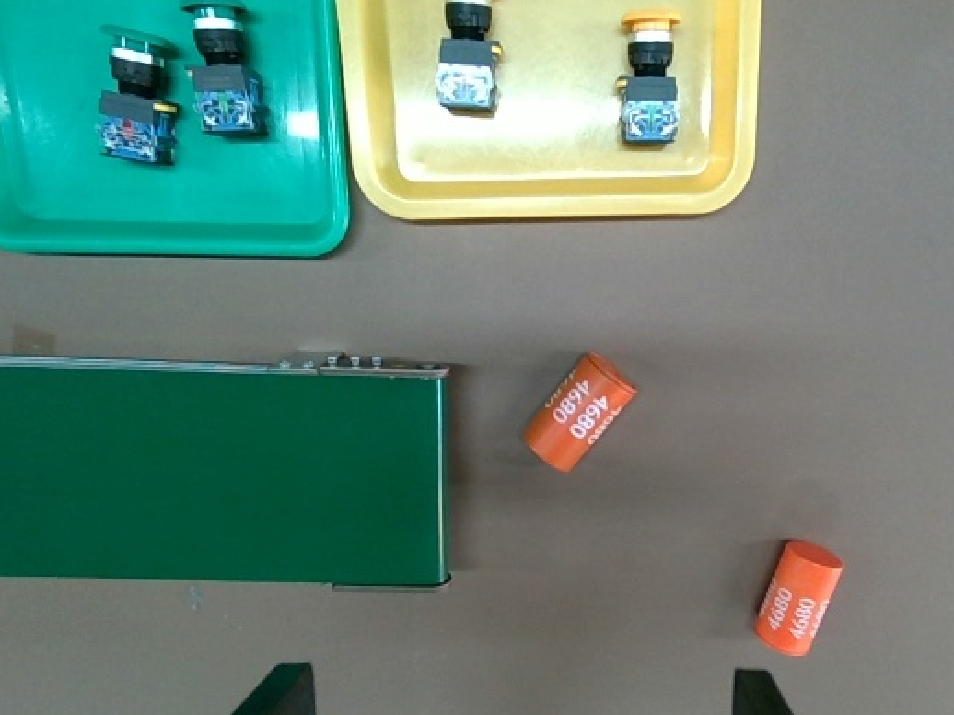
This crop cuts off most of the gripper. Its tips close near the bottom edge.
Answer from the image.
what correction lines the end effector up with the orange cylinder at <595, 391>? horizontal and vertical
Measure in cm. Answer in a sentence.
Answer:
Move 2.7 centimetres right and 4.5 centimetres up to align with the orange cylinder at <595, 391>.
How far above or below the gripper's pointing line does the yellow tray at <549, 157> sit in the in-hand camera in cm? Tell me briefly.
Answer:
20.7 centimetres up in the tool frame.
How far to go forward till I'm level with the yellow tray in cm? Tell me briefly.
Answer:
About 35.5 centimetres.
